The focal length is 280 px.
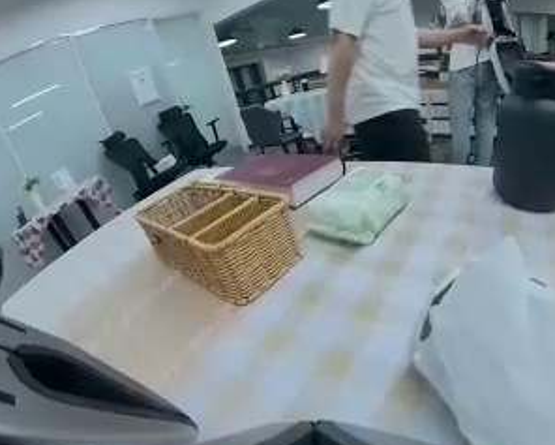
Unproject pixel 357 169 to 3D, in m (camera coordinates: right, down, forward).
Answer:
(0.129, -0.090, 0.462)

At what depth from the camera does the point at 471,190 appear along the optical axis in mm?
434

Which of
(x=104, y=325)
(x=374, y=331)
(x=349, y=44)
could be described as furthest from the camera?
(x=349, y=44)

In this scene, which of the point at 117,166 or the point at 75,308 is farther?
the point at 117,166

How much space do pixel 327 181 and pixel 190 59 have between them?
4116mm

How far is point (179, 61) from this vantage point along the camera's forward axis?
12.128ft

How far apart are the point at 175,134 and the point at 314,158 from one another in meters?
3.29

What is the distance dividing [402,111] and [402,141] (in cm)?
11.0

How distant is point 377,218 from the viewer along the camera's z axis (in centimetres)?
37.2

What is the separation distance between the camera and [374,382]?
201 millimetres

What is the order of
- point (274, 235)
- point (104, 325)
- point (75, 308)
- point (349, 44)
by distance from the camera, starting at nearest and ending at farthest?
point (274, 235) < point (104, 325) < point (75, 308) < point (349, 44)

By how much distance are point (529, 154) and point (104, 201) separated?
286.3 centimetres

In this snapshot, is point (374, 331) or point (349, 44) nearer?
point (374, 331)

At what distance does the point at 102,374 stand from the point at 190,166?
3.58 meters

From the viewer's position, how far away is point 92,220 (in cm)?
263.9

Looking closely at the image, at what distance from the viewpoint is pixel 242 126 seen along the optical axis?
15.167 ft

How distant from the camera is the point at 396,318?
25.4 centimetres

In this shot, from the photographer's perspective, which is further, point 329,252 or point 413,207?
point 413,207

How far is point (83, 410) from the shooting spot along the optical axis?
82mm

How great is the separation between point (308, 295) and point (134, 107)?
12.331ft

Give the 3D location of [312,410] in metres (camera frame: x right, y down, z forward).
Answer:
(0.025, 0.152, 0.197)

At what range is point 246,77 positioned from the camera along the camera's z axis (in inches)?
197.12

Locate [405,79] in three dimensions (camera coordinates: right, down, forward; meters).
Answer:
(0.454, -0.551, 0.973)
